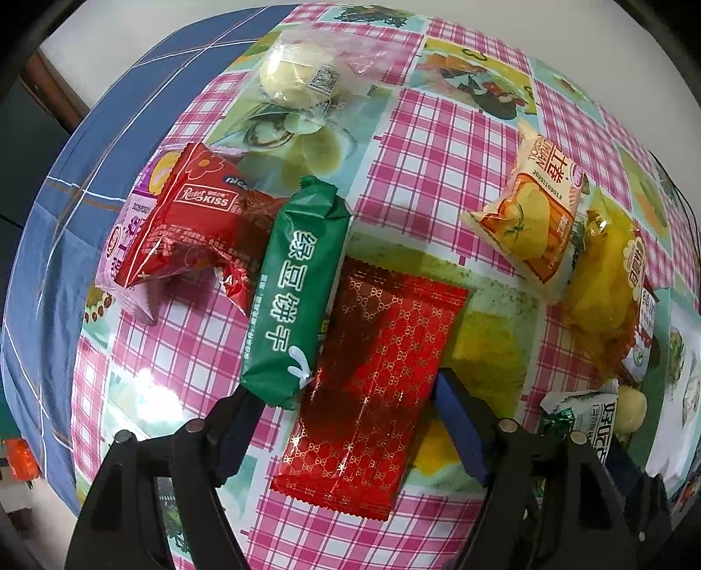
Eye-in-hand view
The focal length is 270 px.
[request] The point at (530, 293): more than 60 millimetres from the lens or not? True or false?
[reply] true
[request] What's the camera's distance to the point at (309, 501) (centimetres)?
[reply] about 9.7 centimetres
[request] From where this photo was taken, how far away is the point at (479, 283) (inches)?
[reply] about 5.0 inches
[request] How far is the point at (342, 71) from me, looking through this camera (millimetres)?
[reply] about 112 millimetres
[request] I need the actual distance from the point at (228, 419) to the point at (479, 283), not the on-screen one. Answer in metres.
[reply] about 0.127 metres
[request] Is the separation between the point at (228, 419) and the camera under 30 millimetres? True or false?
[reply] false
